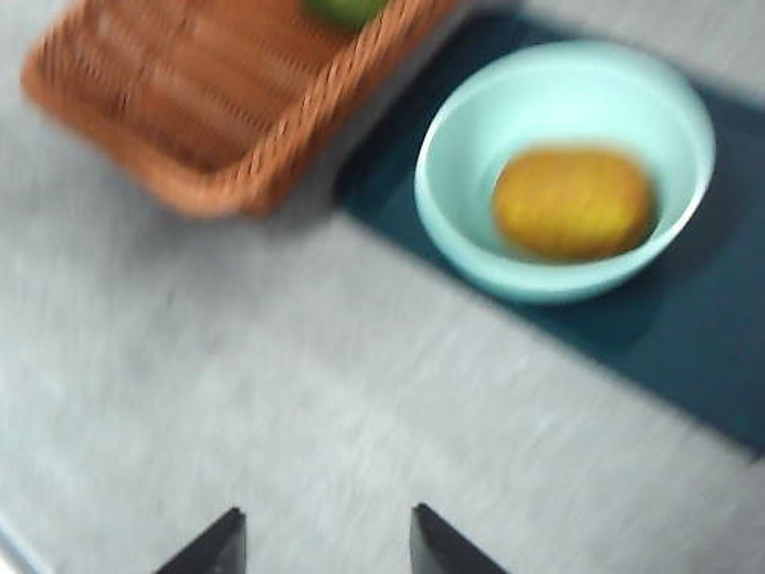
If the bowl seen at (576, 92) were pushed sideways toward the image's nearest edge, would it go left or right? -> right
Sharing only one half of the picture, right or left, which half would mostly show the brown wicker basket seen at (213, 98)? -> left
